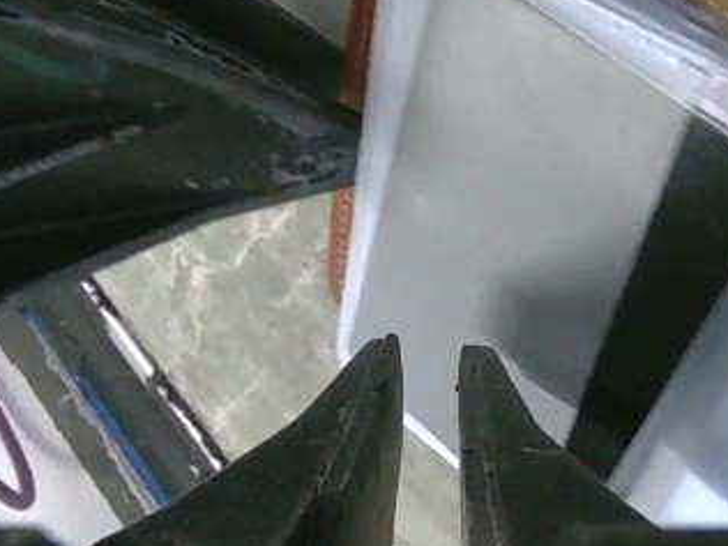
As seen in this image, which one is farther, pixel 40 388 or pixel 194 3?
pixel 40 388

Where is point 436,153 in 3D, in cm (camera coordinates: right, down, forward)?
(1.1, -1.8, 14.8)

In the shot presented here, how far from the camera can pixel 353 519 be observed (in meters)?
0.088

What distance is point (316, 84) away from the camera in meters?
0.181

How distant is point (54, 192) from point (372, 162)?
0.164 ft

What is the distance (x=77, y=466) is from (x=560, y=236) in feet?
1.216

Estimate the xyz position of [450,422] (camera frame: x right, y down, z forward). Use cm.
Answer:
(1.6, 2.6, 17.6)

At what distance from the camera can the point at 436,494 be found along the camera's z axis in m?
0.222

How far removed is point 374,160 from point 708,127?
62 millimetres

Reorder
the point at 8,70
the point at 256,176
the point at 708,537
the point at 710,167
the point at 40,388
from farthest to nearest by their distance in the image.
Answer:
1. the point at 40,388
2. the point at 256,176
3. the point at 8,70
4. the point at 710,167
5. the point at 708,537

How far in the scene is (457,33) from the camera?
0.135 m

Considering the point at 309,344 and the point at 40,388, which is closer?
the point at 309,344

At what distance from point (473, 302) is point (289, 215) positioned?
82 mm

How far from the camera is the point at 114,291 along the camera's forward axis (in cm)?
35.0

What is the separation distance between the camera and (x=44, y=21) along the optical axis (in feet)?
0.431

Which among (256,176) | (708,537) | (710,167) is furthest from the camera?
(256,176)

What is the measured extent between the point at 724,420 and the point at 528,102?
1.92 inches

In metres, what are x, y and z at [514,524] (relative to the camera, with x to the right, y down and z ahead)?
(0.012, 0.020, 0.080)

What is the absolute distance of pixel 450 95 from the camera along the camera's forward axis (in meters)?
0.141

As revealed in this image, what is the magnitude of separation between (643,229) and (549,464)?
42mm

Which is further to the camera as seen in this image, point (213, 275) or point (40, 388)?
point (40, 388)

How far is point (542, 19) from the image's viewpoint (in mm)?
123

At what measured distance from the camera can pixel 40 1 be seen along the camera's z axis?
13.1 cm
